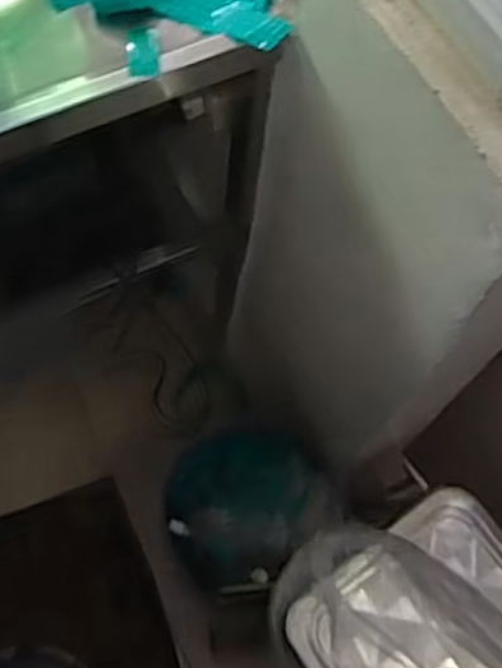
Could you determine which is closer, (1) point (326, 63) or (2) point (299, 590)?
(1) point (326, 63)

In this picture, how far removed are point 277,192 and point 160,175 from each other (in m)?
0.407

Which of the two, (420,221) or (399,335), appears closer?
(420,221)

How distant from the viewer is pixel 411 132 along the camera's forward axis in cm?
62.5

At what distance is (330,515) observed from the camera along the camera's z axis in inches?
45.61

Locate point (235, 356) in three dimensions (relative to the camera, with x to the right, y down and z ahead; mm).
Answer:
(-27, 34, 1385)

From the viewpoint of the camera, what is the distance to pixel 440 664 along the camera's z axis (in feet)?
3.113

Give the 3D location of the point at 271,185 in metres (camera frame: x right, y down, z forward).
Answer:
(0.024, -0.175, 0.962)

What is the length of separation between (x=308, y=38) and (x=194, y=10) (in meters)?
0.112

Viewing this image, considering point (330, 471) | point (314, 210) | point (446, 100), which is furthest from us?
point (330, 471)

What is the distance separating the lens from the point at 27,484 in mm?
1428

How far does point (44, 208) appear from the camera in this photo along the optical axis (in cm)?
126.5

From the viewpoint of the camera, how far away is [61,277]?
4.339 feet

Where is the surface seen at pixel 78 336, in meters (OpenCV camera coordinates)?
(-0.290, 0.003, 1.382)

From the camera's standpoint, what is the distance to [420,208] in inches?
26.38

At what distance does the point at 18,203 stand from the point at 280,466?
1.817 ft

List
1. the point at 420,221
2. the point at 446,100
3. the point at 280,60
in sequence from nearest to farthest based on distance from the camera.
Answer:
the point at 446,100
the point at 420,221
the point at 280,60

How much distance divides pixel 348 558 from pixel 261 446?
22.0 cm

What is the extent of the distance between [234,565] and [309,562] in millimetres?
183

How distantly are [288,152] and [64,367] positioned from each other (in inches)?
26.41

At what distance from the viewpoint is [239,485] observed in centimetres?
115.4

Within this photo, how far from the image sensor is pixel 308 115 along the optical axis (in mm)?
785
